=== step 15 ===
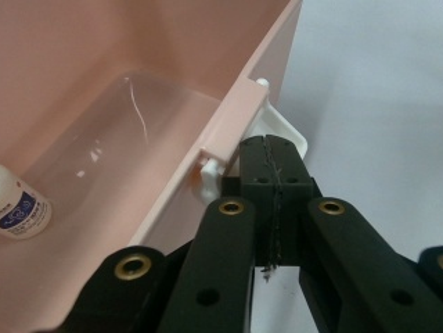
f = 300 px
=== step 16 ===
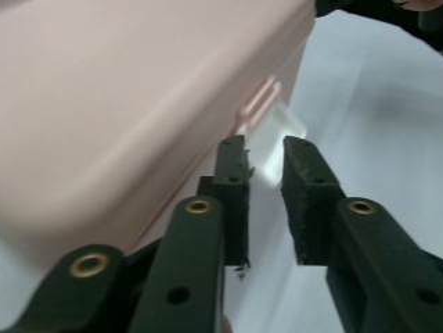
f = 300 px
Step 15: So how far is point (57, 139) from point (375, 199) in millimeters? About 246 millimetres
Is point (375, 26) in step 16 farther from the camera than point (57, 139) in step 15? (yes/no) Yes
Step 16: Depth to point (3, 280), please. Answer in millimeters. About 220 millimetres
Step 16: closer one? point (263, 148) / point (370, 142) Point (263, 148)
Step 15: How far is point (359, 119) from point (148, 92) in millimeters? About 185 millimetres
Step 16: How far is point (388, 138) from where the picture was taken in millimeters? About 307 millimetres
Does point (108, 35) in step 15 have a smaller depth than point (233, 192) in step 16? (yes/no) No
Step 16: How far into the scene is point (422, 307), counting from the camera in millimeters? About 45 millimetres
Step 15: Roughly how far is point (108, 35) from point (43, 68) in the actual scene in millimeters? About 61 millimetres
